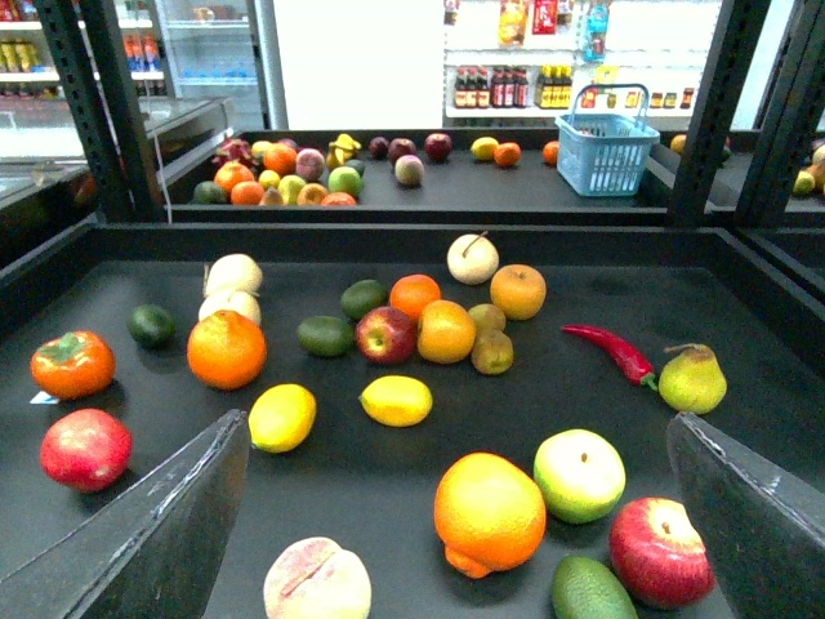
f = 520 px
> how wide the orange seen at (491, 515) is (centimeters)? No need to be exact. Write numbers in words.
ten centimetres
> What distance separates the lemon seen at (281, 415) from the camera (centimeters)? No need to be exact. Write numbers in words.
fifty-eight centimetres
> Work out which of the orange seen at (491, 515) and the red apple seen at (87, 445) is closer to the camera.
the orange
